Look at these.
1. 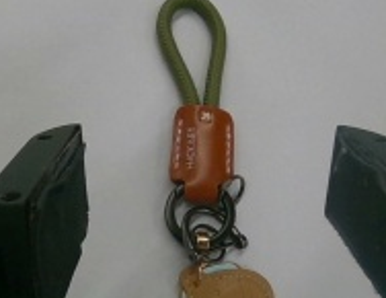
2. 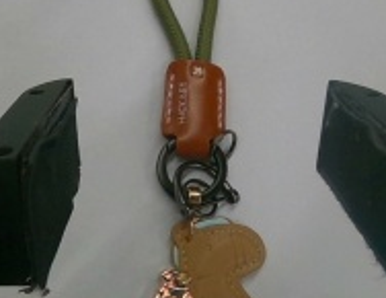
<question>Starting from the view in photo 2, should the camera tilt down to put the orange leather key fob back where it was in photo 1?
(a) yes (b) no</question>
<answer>b</answer>
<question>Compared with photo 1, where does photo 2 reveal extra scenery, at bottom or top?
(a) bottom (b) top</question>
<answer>a</answer>
